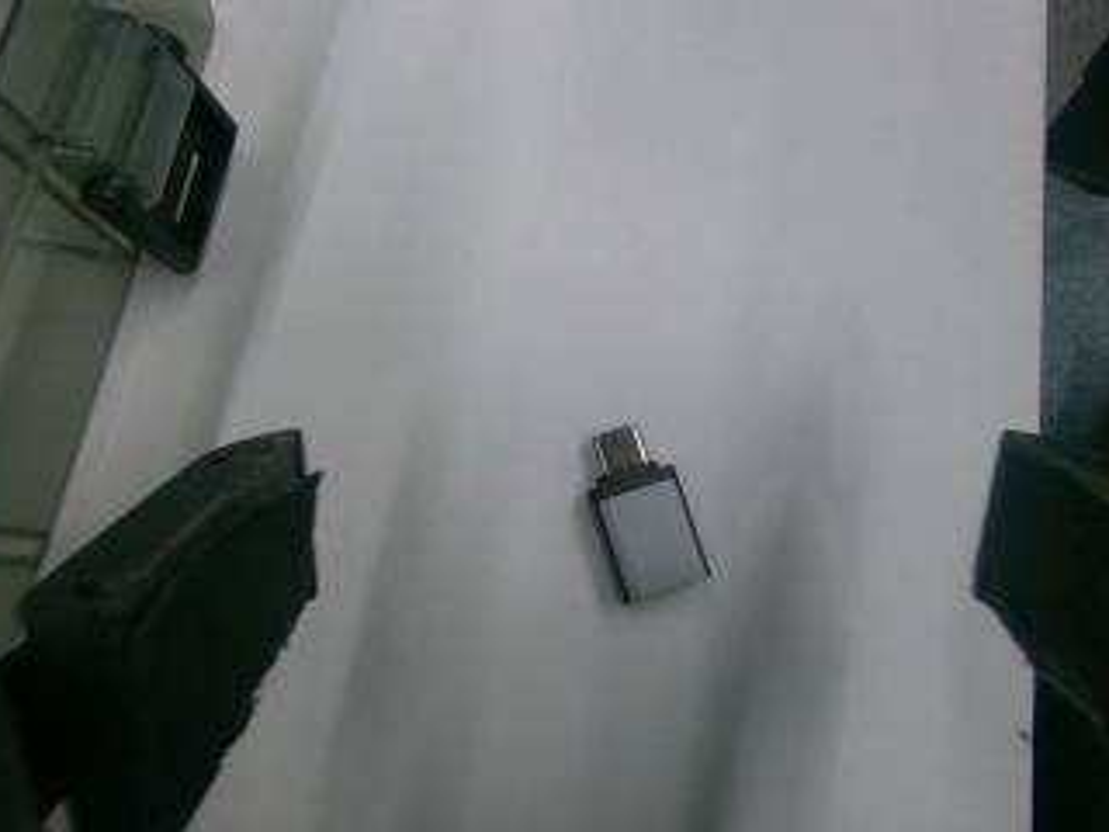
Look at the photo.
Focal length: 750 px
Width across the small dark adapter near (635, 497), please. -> 0.6 in
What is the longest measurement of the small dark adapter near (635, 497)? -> 1.0 in
